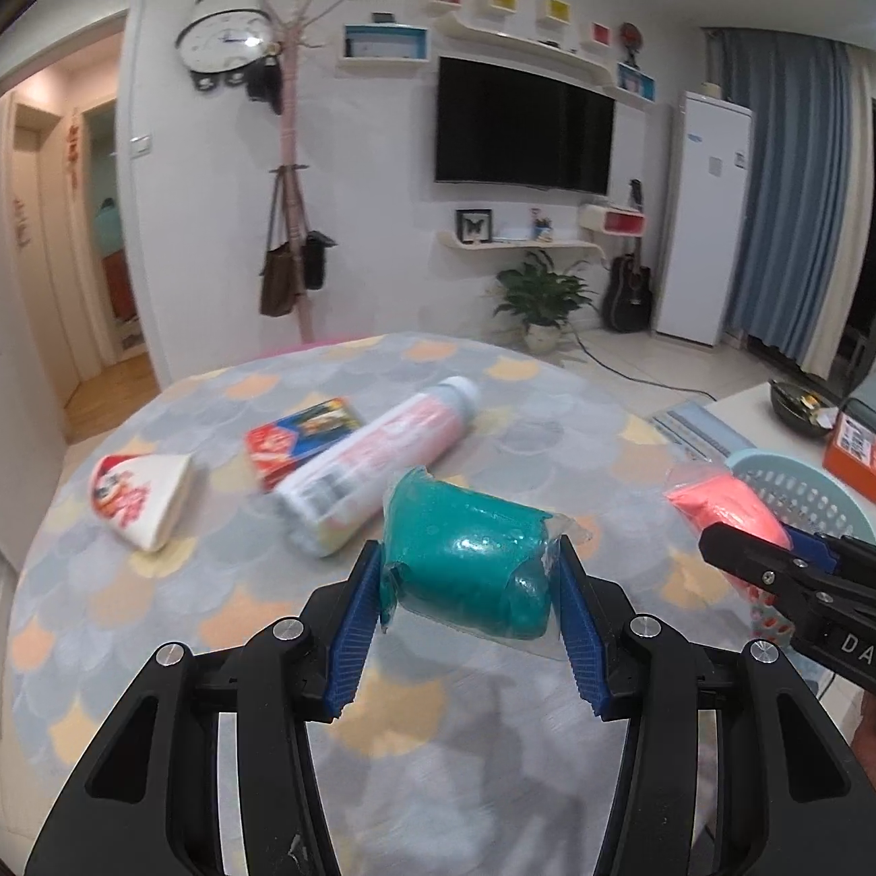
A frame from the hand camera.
[INFO] the basket near [800, 499] / the low white side table near [759, 412] distance: 70 cm
[INFO] the teal clay bag near [470, 567] width estimate: 4 cm
[INFO] which nearer the round table near [133, 607] vs the paper cup near [139, 499]: the round table
[INFO] closest to lens, the teal clay bag near [470, 567] or the pink-labelled bottle near [375, 465]: the teal clay bag
